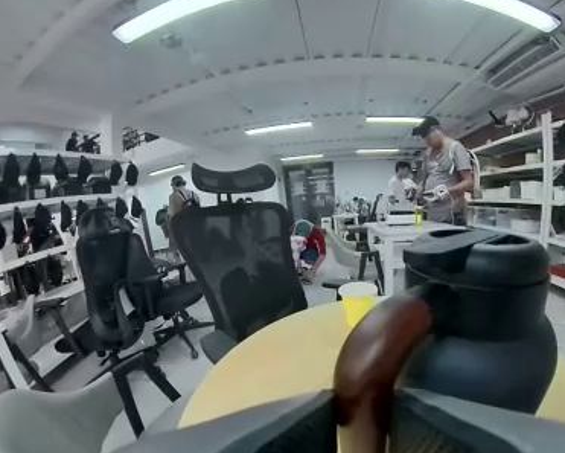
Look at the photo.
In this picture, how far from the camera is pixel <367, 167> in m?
5.29 m.

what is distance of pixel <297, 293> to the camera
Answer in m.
1.07 m.

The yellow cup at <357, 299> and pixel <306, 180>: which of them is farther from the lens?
Pixel <306, 180>.

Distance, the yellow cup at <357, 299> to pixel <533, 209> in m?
3.17 m.

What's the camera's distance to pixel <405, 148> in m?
5.00 m.

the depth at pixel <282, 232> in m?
1.11 m.

